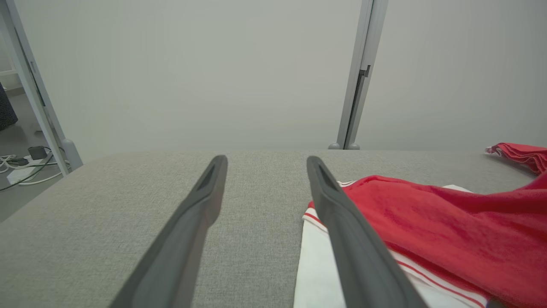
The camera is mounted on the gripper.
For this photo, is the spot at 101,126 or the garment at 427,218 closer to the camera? The garment at 427,218.
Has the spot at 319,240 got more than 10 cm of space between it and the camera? Yes.
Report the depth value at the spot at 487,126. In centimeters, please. 70.6 cm.
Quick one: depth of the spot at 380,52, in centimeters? 60.1 cm.
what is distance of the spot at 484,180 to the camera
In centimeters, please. 33.3 cm.
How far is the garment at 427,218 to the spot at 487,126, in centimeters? 78.9 cm.
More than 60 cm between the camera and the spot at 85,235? No.
